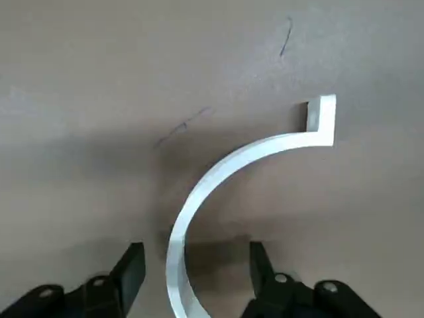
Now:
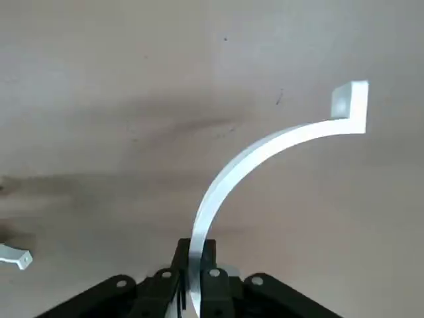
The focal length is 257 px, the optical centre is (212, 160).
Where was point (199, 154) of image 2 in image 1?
[112, 188]
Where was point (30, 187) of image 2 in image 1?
out of view
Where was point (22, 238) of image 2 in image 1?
out of view
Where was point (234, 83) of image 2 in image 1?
[172, 12]
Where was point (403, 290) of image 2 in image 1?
out of view
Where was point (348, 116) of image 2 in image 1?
moved
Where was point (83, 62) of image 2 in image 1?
out of view
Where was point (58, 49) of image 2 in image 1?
out of view
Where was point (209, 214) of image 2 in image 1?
moved
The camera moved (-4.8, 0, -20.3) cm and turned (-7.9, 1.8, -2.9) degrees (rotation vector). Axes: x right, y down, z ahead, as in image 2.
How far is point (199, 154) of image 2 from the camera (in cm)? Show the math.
In image 1: (112, 188)
Lens distortion: small
Corrected for the turn = (112, 188) rotated by (7.9, -1.8, 2.9) degrees = (103, 147)
Disparity in x = 103 - 199 = -96 px
Pixels from centre = 103 - 212 = -109 px
Depth = (focal length * move right - pixels from centre * move ahead) / disparity = (257 * (-4.8) - (-109) * (-20.3)) / (-96) = (-1233.6 - 2212.7) / (-96) = -3446.3 / (-96) = 35.9 cm
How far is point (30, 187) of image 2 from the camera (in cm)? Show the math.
In image 1: out of view, so can't triangulate
Depth by eye ~ 38.1 cm
